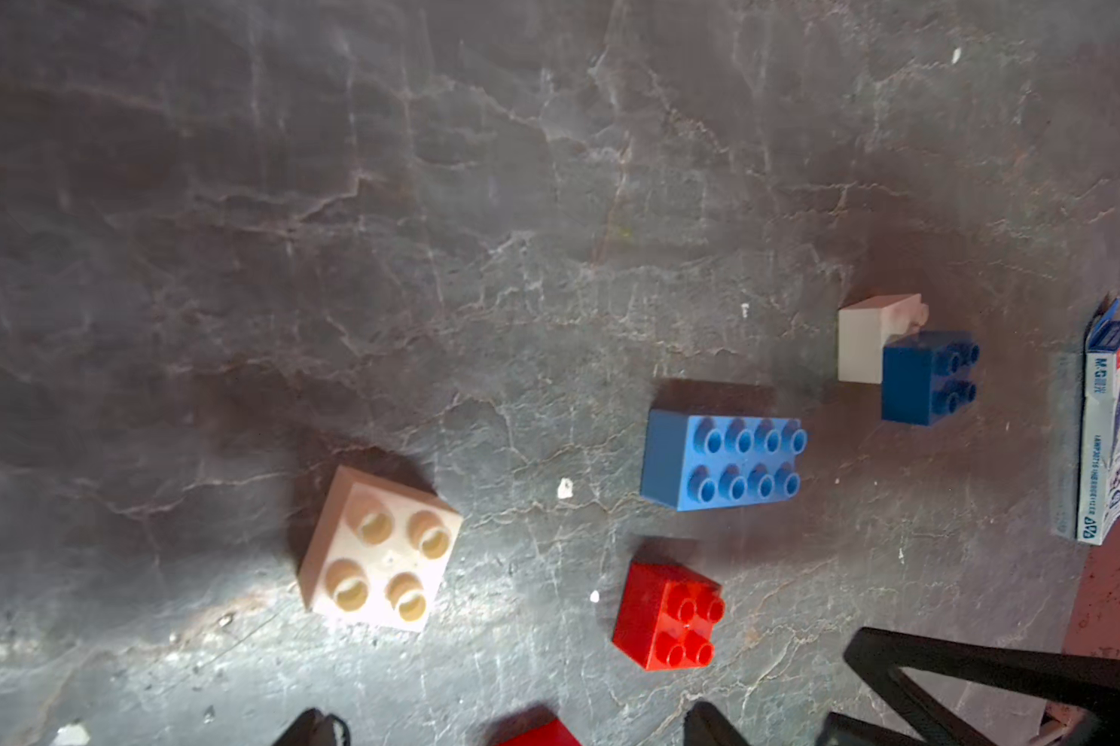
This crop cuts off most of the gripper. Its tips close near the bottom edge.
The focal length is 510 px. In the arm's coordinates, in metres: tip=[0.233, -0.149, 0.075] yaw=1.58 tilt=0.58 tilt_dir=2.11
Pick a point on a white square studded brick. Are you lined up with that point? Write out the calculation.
White square studded brick: at (374, 564)
Where the gripper would land: (426, 623)
Gap right in the picture ≈ -0.012 m
Gap up in the picture ≈ 0.016 m
Picture right, in the arm's axes = (cos(yaw), sin(yaw)) = (cos(1.58), sin(1.58)) = (-0.009, 1.000)
Picture up, in the arm's axes = (-sin(yaw), cos(yaw)) = (-1.000, -0.009)
Move = gap right * picture right + gap up * picture up = -0.012 * (-0.009, 1.000) + 0.016 * (-1.000, -0.009) = (-0.016, -0.012) m
New position = tip + move = (0.233, -0.149) + (-0.016, -0.012) = (0.217, -0.161) m
Distance to move = sqrt((-0.016)^2 + (-0.012)^2) = 0.02000 m
Lined up (within 0.02 m)? 0.02000 >= 0.02, so no
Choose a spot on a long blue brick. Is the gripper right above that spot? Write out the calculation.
Long blue brick: at (716, 461)
Where the gripper would land: (426, 623)
Gap right in the picture ≈ 0.111 m
Gap up in the picture ≈ 0.027 m
Picture right, in the arm's axes = (cos(yaw), sin(yaw)) = (cos(1.58), sin(1.58)) = (-0.009, 1.000)
Picture up, in the arm's axes = (-sin(yaw), cos(yaw)) = (-1.000, -0.009)
Move = gap right * picture right + gap up * picture up = 0.111 * (-0.009, 1.000) + 0.027 * (-1.000, -0.009) = (-0.028, 0.111) m
New position = tip + move = (0.233, -0.149) + (-0.028, 0.111) = (0.205, -0.038) m
Distance to move = sqrt((-0.028)^2 + 0.111^2) = 0.114 m
Lined up (within 0.02 m)? 0.114 >= 0.02, so no
